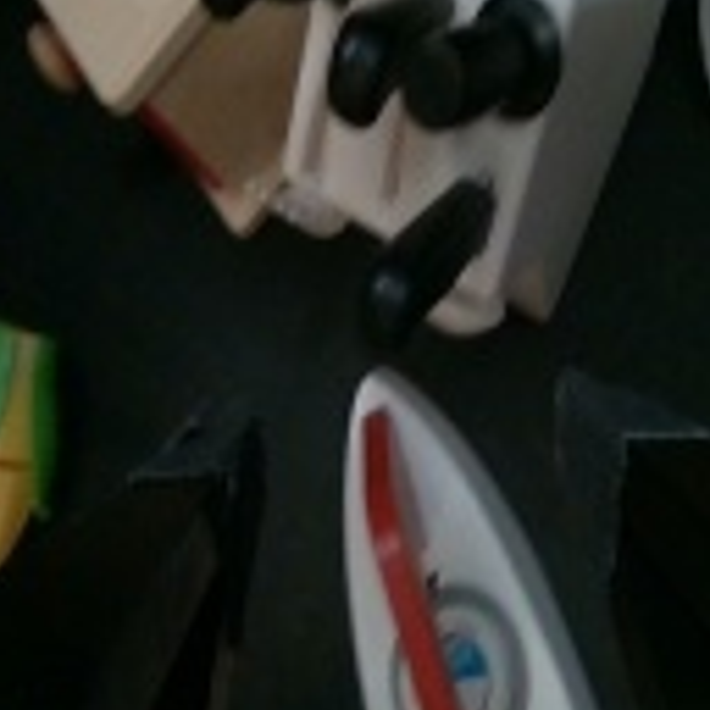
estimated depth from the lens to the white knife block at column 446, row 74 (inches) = 6.6
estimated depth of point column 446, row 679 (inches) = 9.9
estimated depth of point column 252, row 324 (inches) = 14.3
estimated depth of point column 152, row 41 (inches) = 10.6
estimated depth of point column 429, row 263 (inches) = 7.7
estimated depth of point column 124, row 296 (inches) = 15.1
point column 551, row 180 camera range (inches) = 9.7
